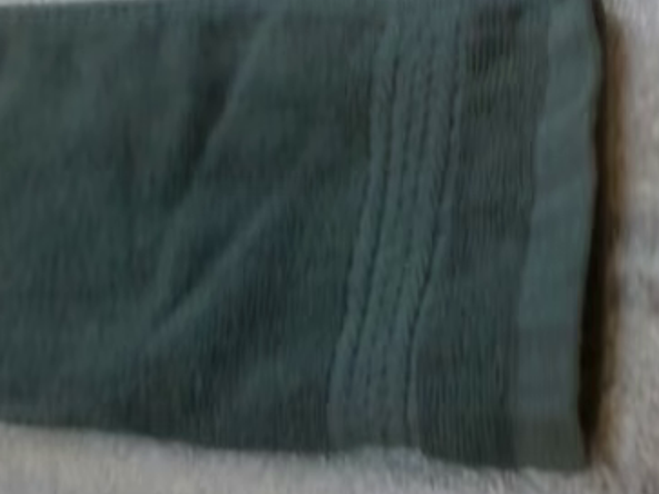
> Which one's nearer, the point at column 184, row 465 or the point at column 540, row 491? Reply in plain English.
Of the two, the point at column 184, row 465 and the point at column 540, row 491, the one nearest the camera is the point at column 540, row 491.
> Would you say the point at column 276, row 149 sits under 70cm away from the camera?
Yes.
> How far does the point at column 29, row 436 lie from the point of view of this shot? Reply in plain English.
The point at column 29, row 436 sits 37.5cm from the camera.
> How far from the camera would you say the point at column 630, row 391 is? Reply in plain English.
Seen from the camera, the point at column 630, row 391 lies at a depth of 28.5cm.
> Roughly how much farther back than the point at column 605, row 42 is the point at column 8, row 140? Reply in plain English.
The point at column 8, row 140 is farther from the camera than the point at column 605, row 42 by 9.6cm.
